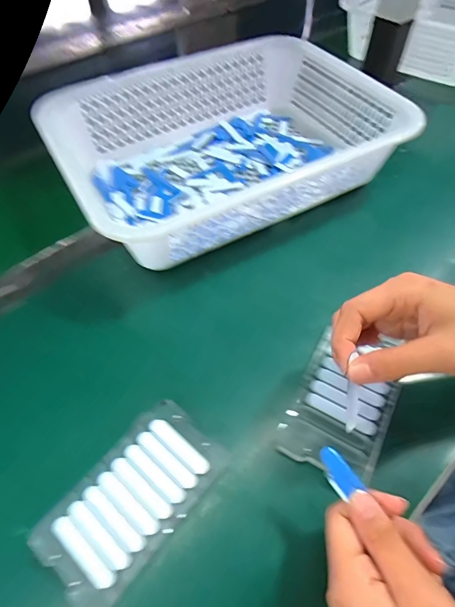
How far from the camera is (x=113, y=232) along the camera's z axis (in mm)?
295

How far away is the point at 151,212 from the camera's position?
16.11 inches

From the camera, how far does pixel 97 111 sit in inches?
17.46

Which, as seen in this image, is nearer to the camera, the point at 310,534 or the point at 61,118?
the point at 310,534

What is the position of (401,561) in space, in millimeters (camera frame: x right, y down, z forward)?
(87, 130, 185)

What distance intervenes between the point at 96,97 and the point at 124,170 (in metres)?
0.09

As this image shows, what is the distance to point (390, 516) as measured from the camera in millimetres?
208

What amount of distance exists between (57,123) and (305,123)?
0.32m

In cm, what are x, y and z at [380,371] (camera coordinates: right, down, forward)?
(8.9, 4.0, 21.6)

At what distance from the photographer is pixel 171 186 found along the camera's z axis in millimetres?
442

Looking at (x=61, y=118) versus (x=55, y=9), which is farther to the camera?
(x=55, y=9)

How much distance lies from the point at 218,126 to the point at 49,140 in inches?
8.97

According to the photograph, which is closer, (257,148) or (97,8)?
(257,148)

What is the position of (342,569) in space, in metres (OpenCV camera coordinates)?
(0.060, 0.139, 0.193)

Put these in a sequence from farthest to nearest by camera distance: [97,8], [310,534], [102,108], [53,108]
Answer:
1. [97,8]
2. [102,108]
3. [53,108]
4. [310,534]

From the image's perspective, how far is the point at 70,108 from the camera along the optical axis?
0.43 meters

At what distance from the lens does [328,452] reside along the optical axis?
0.22 m

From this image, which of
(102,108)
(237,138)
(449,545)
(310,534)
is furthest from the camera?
(237,138)

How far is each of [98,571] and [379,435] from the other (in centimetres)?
20.7

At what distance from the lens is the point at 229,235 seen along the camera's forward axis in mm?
374

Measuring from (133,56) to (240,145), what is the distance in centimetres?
54.5

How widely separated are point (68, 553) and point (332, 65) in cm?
56.8

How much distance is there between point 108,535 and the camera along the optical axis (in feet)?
0.77
